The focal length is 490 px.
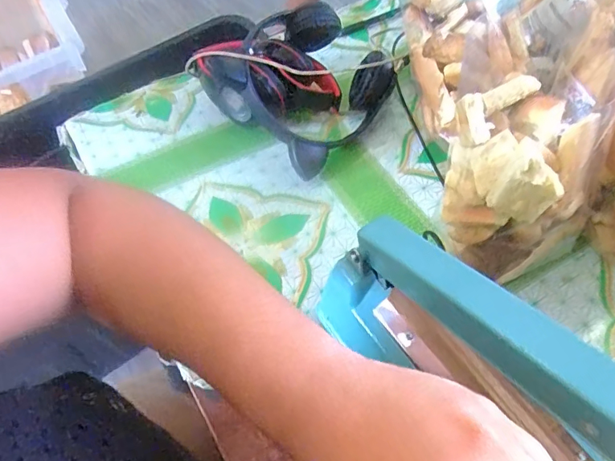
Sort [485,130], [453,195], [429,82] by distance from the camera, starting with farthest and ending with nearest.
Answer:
[429,82], [453,195], [485,130]

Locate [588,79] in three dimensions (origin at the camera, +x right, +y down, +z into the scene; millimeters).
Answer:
(269, -145, 463)

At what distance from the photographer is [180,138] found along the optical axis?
1.942ft

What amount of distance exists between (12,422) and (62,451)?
0.074ft

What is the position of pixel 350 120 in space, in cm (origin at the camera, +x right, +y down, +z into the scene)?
(5.2, -13.3, 59.0)

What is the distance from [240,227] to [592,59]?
1.229 feet

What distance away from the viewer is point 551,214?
37.2 centimetres

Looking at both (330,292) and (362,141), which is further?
(362,141)

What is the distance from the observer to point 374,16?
0.70 meters

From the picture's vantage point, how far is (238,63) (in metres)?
0.50

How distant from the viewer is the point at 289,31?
569mm

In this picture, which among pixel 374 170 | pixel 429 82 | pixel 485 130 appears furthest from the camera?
pixel 374 170

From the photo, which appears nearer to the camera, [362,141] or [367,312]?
[367,312]

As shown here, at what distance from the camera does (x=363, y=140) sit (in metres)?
0.57

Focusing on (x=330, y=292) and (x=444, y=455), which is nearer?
(x=444, y=455)

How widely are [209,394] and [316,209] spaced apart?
0.22m

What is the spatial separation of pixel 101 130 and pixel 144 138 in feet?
0.19

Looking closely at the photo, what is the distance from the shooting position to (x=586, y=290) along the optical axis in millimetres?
450

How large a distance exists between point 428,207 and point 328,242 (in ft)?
0.37

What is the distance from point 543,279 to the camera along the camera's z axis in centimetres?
45.9

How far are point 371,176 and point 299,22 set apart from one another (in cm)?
19.5

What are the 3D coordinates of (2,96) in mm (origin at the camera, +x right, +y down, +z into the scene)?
(-784, -345, 1288)

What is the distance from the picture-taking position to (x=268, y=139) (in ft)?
1.89
